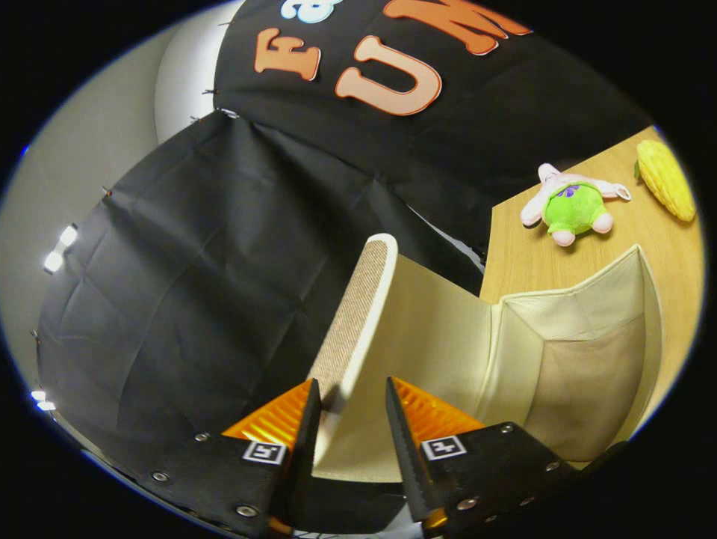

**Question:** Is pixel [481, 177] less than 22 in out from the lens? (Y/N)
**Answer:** N.

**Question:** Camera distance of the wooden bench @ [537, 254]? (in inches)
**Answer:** ~16.5 in.

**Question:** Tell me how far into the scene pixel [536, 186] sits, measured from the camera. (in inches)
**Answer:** ~19.8 in.

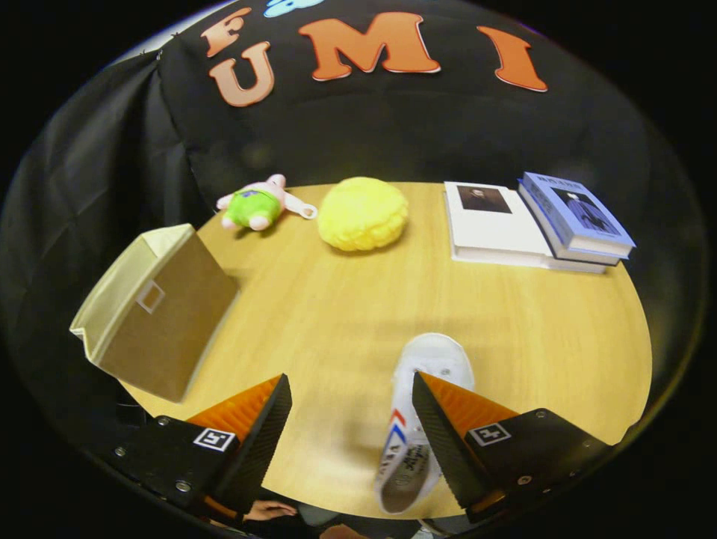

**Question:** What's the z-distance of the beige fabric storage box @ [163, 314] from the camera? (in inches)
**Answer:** ~9.7 in.

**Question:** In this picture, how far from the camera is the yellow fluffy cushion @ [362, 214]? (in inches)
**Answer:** ~14.3 in.

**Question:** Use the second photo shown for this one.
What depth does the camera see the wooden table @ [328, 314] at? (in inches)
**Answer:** ~13.6 in.

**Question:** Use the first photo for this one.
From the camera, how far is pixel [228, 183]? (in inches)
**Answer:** ~30.4 in.

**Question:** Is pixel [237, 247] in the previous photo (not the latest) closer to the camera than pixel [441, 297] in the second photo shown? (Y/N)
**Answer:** N.

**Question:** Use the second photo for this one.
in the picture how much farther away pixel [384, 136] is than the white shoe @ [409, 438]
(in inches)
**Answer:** ~17.1 in.

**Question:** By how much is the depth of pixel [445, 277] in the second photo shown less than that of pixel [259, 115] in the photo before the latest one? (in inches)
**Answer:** 20.0 in.

